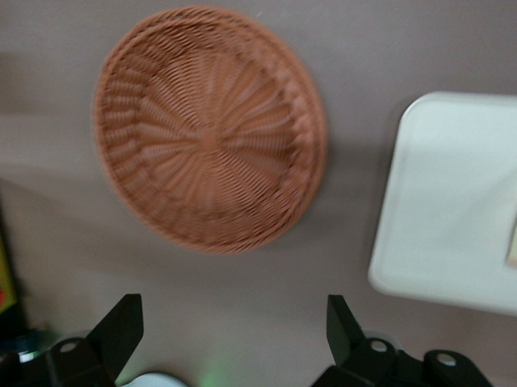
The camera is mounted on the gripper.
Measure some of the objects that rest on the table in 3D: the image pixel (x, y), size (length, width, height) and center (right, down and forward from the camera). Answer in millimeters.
brown wicker basket: [210, 128]; [280, 278, 57]; [-61, -67, 398] mm

